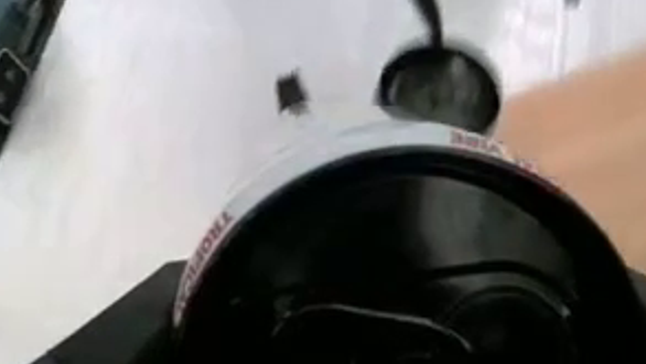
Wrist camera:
need distance pixel (80, 87) to pixel (76, 323)
Give it in inches. Roughly is fine.
~7 inches
I'm trying to figure out how much farther back pixel (25, 285) is than pixel (481, 261). Any idea? Give it in inches. Roughly is fine.
~16 inches
Depth estimate for pixel (56, 16), please. Give it in inches. Roughly is fine.
~22 inches
Tell me the distance from the camera to pixel (435, 146). Give it in inches. Roughly is fine.
~3 inches
Depth reading at pixel (80, 87)? Give it in inches. Roughly is fine.
~21 inches
